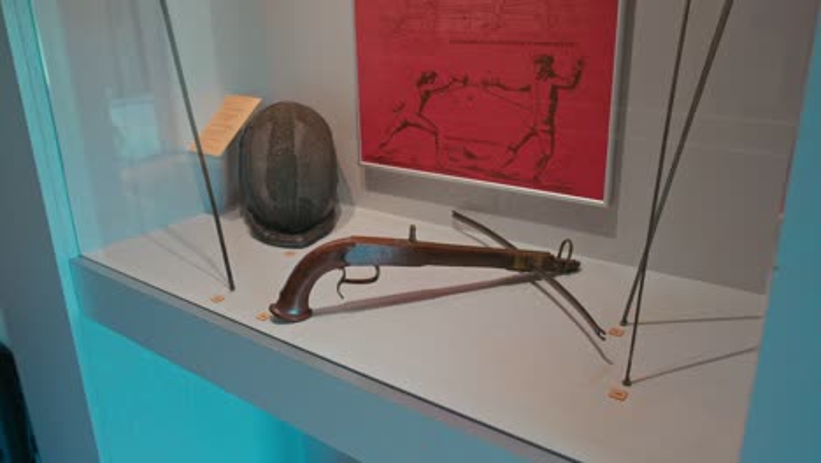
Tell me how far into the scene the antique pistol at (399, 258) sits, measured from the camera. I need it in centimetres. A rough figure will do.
137 centimetres

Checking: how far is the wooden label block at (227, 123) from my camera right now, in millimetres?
1650 millimetres

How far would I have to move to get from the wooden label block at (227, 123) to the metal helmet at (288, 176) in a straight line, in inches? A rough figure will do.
7 inches

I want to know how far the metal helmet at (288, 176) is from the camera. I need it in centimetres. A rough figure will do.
156 centimetres

